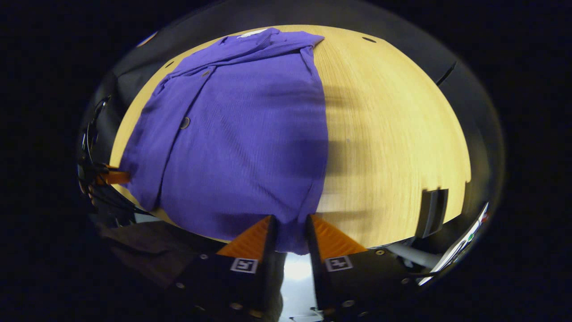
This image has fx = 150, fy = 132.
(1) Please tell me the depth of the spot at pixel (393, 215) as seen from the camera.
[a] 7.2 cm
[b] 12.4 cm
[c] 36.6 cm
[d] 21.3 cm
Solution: [b] 12.4 cm
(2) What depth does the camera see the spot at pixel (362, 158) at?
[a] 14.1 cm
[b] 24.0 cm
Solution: [a] 14.1 cm
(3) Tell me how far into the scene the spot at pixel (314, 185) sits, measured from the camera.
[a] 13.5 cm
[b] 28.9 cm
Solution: [a] 13.5 cm
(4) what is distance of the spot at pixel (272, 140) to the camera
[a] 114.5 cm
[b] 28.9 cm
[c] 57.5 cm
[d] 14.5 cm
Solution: [d] 14.5 cm
